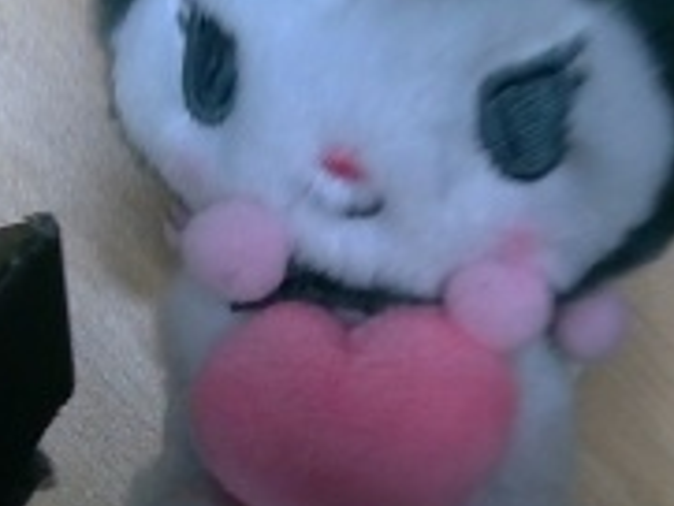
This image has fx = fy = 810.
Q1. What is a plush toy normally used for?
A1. It is normally used for cuddling, play or decoration.

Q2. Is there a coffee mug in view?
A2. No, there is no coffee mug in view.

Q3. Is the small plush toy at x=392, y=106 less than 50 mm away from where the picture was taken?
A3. no

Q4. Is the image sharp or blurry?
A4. Blurry and soft

